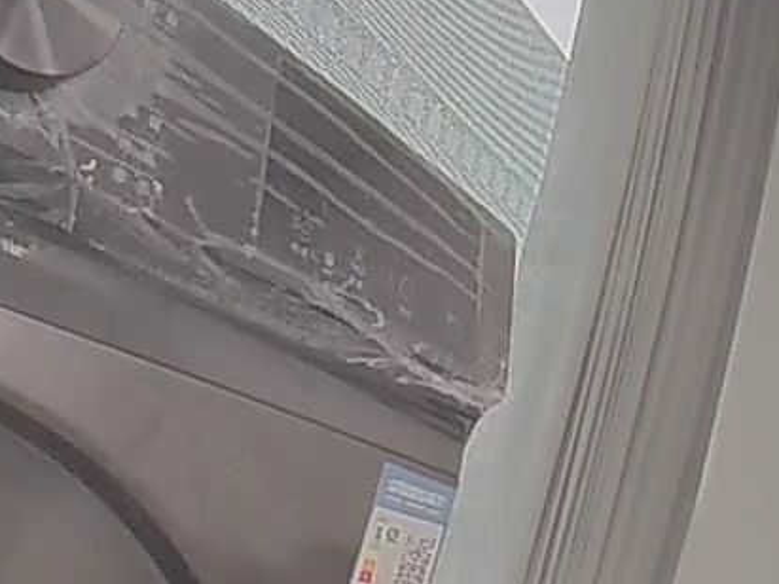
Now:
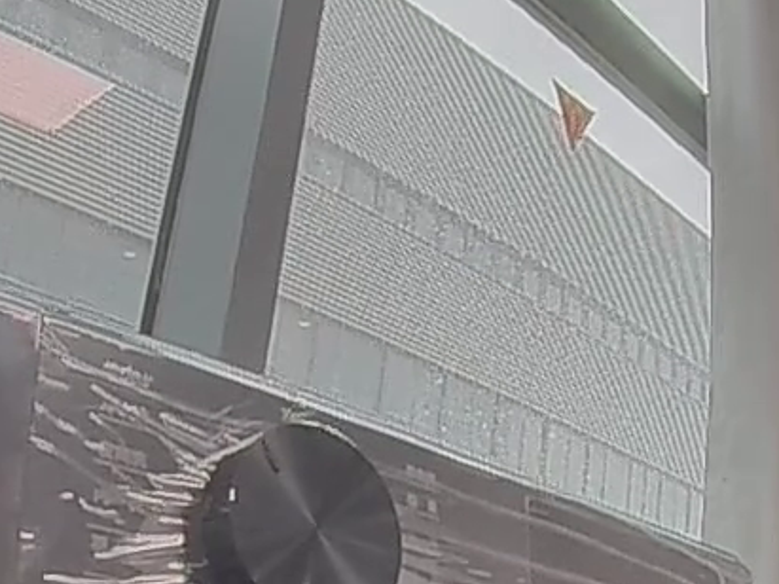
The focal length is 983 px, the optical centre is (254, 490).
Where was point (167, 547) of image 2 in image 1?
out of view
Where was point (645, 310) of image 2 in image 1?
[493, 95]
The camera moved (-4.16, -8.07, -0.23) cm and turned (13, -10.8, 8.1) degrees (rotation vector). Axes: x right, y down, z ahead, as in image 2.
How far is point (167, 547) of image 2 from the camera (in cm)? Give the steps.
Same point in image 1: out of view, so can't triangulate
Depth by eye ≈ 24.8 cm
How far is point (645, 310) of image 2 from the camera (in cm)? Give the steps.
Same point in image 1: (493, 95)
Lens distortion: too large to triangulate
Depth by eye ≈ 181.6 cm
